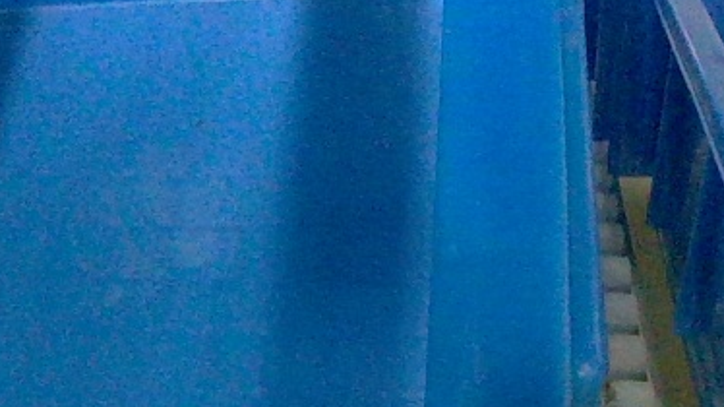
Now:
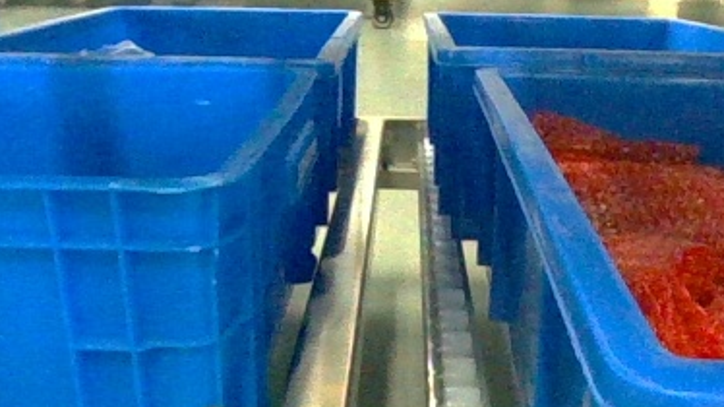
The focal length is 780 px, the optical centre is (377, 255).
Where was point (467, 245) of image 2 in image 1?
[629, 184]
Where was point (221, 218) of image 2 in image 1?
out of view
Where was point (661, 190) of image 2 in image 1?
out of view
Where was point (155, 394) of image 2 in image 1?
out of view
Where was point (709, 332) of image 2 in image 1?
out of view
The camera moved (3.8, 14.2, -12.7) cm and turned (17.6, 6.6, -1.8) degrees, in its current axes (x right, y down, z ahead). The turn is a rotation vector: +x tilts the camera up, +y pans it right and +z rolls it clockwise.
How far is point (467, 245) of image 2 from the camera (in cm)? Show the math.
Same point in image 1: (629, 184)
Lens distortion: small
Corrected for the turn = (629, 184) rotated by (-17.6, -6.6, 1.8) degrees = (535, 432)
Disparity in y = 432 - 245 = 187 px
Pixels from centre = 432 - 255 = 177 px
Depth = (focal length * move down - pixels from centre * move ahead) / disparity = (780 * 14.2 - 177 * (-12.7)) / 187 = (11076 - (-2247.9)) / 187 = 13323.9 / 187 = 71.3 cm
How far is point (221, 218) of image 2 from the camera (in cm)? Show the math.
Same point in image 1: out of view, so can't triangulate
Depth ≈ 32.5 cm
